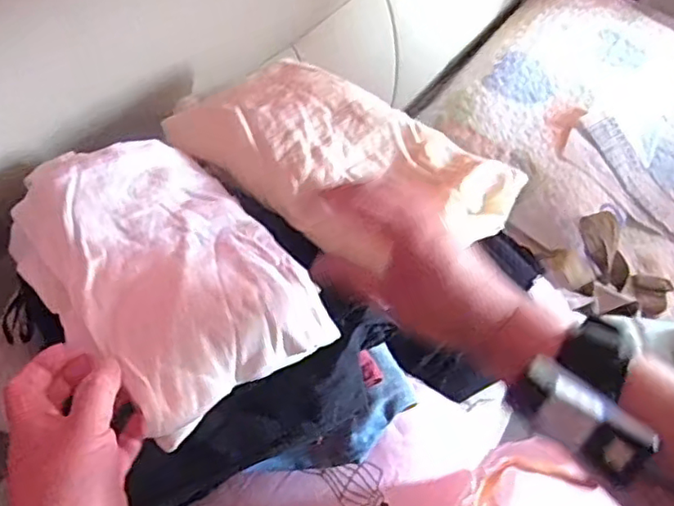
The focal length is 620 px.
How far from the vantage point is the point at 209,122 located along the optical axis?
551mm

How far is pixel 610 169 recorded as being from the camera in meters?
1.16

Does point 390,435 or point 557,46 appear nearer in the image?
point 390,435

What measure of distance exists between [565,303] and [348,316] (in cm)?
50.4

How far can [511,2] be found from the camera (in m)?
1.35

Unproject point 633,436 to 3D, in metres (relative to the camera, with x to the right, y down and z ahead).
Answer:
(0.143, 0.089, 0.306)

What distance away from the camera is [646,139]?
1.27 m

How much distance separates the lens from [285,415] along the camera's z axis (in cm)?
43.7

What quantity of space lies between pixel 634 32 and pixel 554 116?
35.1 centimetres

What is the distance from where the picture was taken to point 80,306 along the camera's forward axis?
417 mm

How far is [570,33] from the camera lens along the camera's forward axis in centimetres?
129.3

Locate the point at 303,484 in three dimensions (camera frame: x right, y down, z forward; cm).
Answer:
(-3.1, 21.0, 56.2)

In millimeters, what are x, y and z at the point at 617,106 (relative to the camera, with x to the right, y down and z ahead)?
(547, -287, 1234)

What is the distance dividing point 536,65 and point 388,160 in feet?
2.66

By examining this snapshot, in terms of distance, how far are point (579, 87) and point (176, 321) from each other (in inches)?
41.56

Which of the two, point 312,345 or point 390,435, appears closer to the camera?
point 312,345

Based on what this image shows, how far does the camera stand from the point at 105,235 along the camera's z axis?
1.499 feet

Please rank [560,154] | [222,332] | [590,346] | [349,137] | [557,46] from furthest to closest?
1. [557,46]
2. [560,154]
3. [349,137]
4. [222,332]
5. [590,346]

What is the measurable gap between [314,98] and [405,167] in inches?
4.18

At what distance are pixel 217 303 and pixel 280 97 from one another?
232 millimetres

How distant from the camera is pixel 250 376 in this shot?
42.7cm

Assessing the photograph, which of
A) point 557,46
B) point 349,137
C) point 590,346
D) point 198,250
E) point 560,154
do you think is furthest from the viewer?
point 557,46

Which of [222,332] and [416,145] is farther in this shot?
[416,145]
